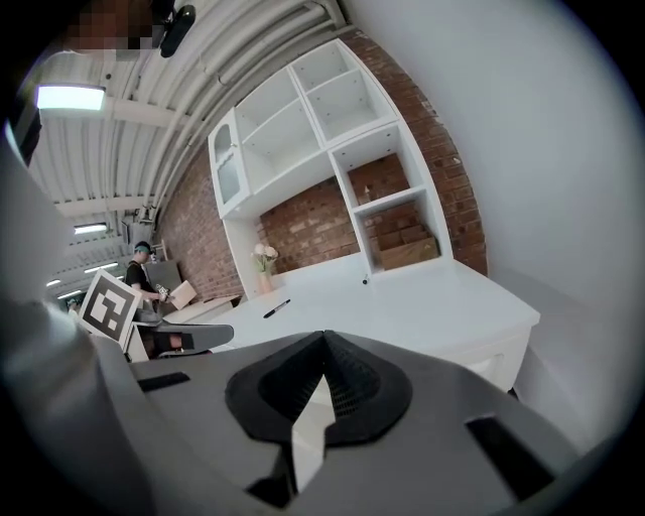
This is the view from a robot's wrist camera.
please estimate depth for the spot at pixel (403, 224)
72.1 centimeters.
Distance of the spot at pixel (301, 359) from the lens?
7.9 centimeters.
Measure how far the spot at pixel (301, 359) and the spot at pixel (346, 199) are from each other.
51.6 centimeters.
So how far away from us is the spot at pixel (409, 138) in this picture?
39.1 centimeters.
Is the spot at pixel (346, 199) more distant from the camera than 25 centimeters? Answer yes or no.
Yes.
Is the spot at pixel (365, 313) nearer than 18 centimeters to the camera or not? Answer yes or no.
No.
